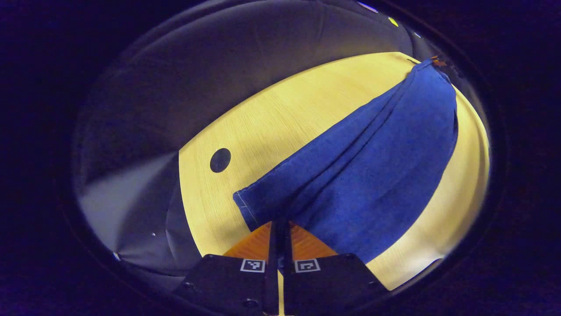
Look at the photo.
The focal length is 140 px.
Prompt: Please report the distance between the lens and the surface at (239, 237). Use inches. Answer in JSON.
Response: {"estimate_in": 7.2}

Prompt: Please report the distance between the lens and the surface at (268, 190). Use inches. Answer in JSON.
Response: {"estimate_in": 7.8}

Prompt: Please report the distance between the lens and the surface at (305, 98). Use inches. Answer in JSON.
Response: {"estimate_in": 10.2}

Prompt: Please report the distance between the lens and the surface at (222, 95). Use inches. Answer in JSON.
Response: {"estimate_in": 10.7}

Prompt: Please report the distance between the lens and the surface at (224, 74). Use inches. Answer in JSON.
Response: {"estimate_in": 8.6}

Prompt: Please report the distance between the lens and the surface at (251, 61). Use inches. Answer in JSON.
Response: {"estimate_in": 8.6}

